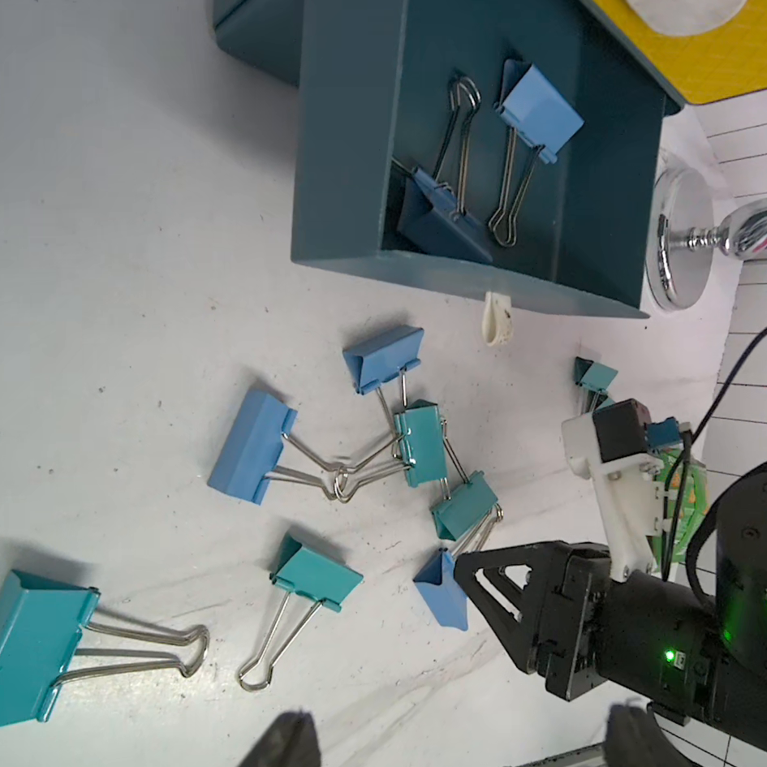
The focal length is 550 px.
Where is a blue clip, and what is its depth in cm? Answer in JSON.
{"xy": [379, 359], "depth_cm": 33.3}
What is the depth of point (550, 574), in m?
0.275
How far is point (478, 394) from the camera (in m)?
0.423
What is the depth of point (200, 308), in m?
0.265
